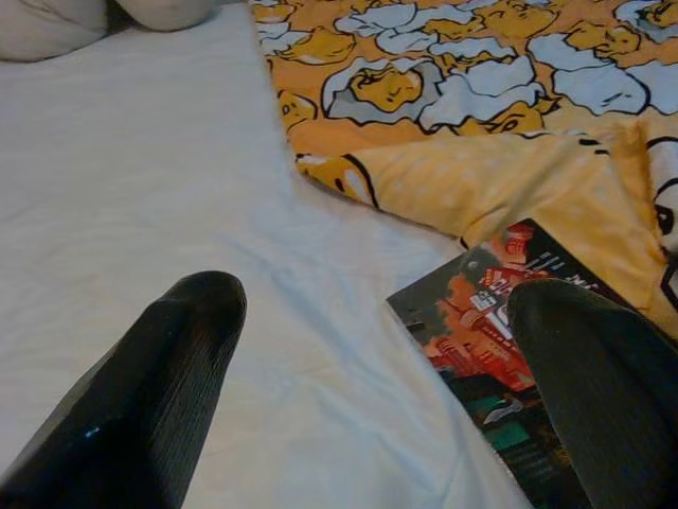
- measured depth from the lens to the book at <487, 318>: 0.318 m.
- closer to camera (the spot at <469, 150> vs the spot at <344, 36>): The spot at <469, 150>.
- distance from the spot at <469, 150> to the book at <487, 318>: 0.164 m.
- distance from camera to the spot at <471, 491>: 0.250 m.
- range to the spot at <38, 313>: 0.381 m.
